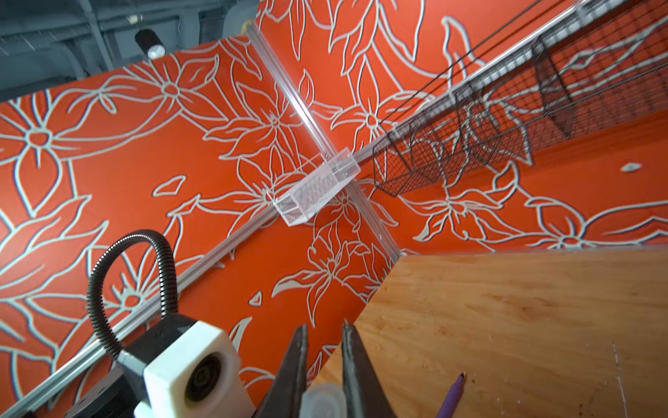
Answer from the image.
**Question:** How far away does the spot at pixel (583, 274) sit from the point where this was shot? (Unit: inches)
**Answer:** 18 inches

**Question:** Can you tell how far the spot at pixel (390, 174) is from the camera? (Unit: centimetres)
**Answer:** 76 centimetres

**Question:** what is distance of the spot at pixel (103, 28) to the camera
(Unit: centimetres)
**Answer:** 177 centimetres

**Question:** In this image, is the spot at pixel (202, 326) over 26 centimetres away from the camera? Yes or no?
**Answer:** No

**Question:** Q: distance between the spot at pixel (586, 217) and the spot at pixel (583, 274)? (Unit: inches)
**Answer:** 4 inches

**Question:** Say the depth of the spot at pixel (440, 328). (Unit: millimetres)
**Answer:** 556 millimetres

